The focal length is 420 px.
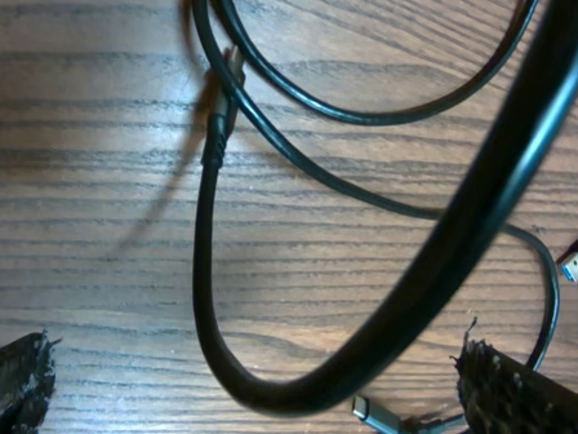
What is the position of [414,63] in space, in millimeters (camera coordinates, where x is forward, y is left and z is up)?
(176, -52, 63)

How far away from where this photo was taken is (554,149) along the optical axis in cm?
22.2

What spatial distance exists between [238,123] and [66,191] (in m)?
0.063

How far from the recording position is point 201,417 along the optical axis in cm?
17.5

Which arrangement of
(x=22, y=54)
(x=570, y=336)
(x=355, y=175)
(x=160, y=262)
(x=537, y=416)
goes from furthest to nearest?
(x=570, y=336) > (x=355, y=175) > (x=160, y=262) > (x=22, y=54) > (x=537, y=416)

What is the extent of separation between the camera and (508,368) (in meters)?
0.083

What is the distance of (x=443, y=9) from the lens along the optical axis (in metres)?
0.175

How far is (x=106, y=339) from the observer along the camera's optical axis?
0.494 feet

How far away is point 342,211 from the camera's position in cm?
17.9

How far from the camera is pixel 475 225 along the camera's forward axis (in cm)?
4.7

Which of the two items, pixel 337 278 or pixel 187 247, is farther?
pixel 337 278

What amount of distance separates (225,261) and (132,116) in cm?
6.3

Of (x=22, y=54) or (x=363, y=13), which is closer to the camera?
(x=22, y=54)

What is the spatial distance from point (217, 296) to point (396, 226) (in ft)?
0.282

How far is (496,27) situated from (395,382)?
17.4 centimetres

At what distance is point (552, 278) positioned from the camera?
24.4cm

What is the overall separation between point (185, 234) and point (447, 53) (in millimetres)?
133

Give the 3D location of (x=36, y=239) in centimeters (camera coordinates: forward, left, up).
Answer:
(13.3, 8.3, -0.7)

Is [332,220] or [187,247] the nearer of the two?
[187,247]

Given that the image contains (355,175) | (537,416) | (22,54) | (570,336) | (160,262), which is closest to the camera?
(537,416)

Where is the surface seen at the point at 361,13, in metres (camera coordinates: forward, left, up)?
(0.161, -0.028, 0.078)

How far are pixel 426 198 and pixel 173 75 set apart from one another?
0.123 meters

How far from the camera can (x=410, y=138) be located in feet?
0.604
